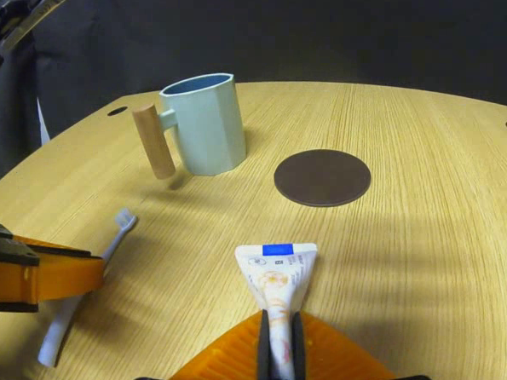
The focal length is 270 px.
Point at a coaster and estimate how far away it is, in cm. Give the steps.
Location: (322, 177)
Edge pixels: (273, 178), (371, 178)
Size in pixels = 371 - 273 = 98 px
Real size ~ 9.3 cm
Distance = focal length * real size / size in pixels = 270 * 9.3 / 98 = 25.6 cm
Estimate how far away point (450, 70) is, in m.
0.378
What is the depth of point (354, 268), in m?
0.174
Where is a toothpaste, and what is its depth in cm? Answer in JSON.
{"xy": [277, 273], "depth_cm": 15.1}
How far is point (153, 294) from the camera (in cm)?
17.1
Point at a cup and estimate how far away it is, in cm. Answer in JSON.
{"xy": [204, 124], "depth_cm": 23.4}
